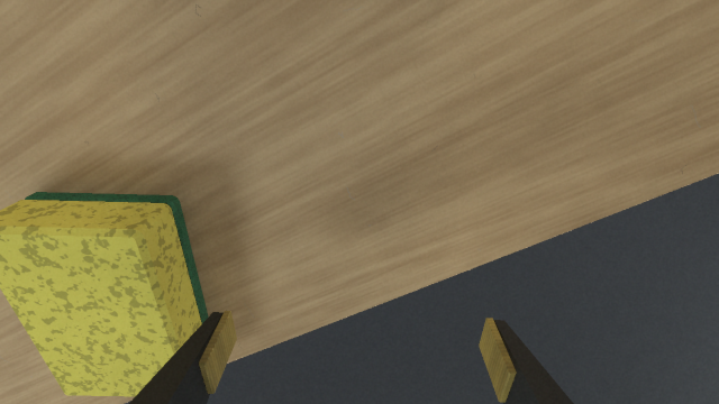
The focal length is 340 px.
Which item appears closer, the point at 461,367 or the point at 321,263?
the point at 321,263

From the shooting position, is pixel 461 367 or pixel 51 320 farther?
pixel 461 367

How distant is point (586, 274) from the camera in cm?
98.0

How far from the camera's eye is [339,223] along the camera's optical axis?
5.78 inches

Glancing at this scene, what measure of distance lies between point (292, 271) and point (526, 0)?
0.139m

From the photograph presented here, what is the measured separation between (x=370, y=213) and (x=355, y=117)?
0.138 ft

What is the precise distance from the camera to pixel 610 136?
129 millimetres

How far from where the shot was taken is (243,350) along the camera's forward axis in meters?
0.185

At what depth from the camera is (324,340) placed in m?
1.109

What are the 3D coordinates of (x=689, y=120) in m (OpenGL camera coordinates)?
(0.124, 0.031, -0.126)

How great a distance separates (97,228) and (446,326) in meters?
1.102

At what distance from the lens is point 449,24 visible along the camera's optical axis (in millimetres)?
111

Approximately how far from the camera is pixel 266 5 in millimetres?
109

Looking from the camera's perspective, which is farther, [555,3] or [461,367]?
[461,367]

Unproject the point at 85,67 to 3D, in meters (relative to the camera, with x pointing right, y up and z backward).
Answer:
(-0.096, 0.047, -0.117)

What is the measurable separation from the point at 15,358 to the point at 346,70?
0.241 meters

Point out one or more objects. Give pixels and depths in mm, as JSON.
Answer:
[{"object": "sponge", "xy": [101, 285], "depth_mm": 125}]

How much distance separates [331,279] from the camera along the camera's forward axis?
16.2 centimetres
